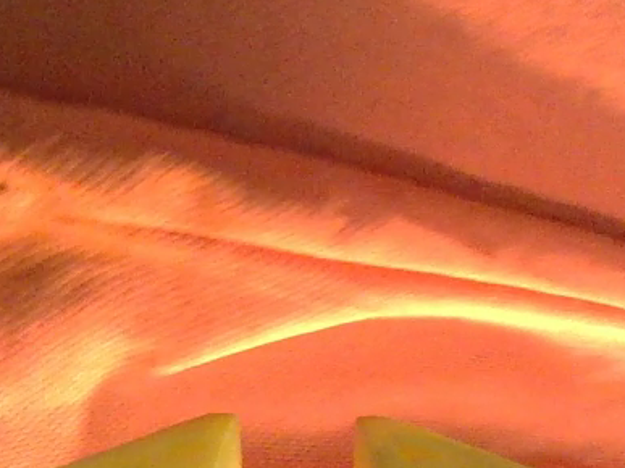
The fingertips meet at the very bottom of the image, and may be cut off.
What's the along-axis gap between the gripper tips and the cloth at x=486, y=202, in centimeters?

5.9 centimeters

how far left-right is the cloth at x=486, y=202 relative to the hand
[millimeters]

right: 42 millimeters

